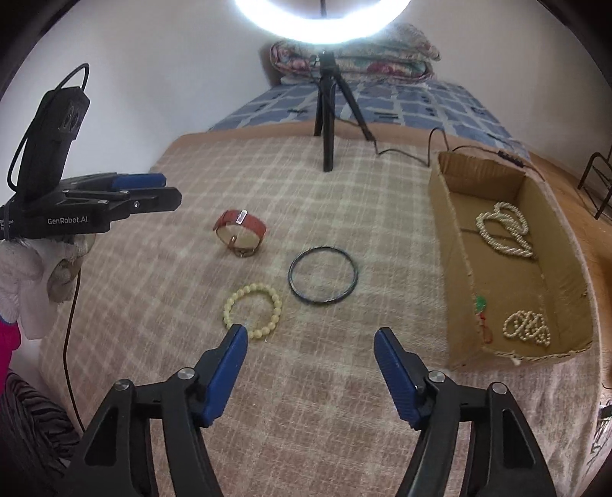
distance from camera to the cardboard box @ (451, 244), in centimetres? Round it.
19 centimetres
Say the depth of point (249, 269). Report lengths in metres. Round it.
0.26 metres
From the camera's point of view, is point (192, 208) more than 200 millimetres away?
Yes
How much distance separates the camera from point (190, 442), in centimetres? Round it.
4 centimetres
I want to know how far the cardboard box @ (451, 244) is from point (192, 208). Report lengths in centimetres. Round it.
37 centimetres
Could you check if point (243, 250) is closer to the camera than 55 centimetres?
Yes
